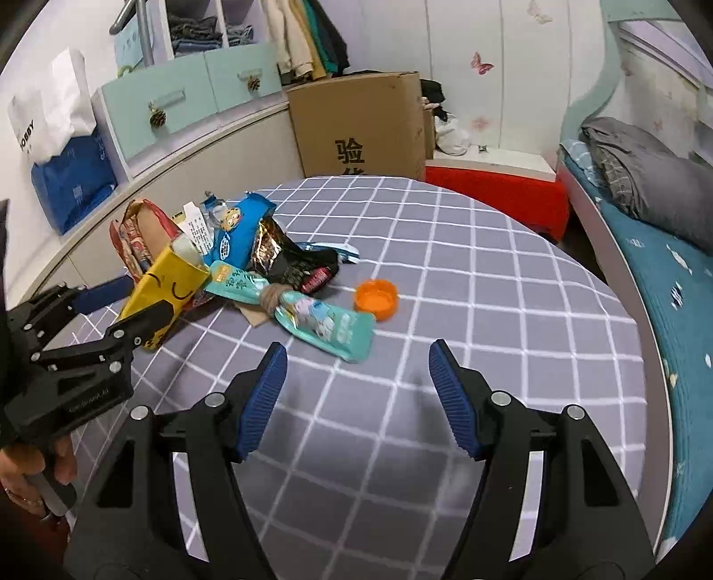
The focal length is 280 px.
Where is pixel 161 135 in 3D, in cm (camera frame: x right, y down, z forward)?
(-55.1, -39.3, 55.0)

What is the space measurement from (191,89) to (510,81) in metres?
1.47

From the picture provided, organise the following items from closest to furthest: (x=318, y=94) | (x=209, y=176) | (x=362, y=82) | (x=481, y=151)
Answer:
(x=209, y=176), (x=362, y=82), (x=318, y=94), (x=481, y=151)

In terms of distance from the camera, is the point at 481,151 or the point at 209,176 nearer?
the point at 209,176

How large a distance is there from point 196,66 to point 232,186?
0.44 m

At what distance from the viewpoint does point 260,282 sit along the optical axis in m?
0.19

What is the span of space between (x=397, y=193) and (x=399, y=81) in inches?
25.78

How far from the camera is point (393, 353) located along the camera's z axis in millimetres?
163

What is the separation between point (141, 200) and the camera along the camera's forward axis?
0.21 m

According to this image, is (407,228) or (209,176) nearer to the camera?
(407,228)

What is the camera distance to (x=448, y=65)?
109.3 cm

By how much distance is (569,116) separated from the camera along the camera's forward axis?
0.97 metres

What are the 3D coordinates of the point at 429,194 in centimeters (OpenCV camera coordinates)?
(8.3, -9.4, 30.2)

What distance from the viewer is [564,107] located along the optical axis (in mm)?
968

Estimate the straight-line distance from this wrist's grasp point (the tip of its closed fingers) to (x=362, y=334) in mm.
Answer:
30

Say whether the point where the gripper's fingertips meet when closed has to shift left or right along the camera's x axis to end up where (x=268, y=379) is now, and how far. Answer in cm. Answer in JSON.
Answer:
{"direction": "left", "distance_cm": 3.3}

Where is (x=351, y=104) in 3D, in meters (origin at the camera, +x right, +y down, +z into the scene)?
(-0.023, -0.580, 0.805)

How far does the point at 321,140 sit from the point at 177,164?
1.816 ft

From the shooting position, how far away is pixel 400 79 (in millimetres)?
702

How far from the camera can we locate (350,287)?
20.9 centimetres

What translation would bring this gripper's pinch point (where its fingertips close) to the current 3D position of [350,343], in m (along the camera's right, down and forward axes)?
(-0.005, 0.003, 0.027)

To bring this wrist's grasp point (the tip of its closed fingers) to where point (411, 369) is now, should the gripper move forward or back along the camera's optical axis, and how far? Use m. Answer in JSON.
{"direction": "forward", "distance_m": 0.023}

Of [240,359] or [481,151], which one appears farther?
[481,151]

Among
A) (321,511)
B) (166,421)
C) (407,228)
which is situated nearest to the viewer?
(166,421)

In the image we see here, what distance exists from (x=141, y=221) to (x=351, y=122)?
2.704 feet

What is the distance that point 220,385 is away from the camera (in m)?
0.16

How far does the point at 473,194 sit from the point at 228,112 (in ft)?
3.71
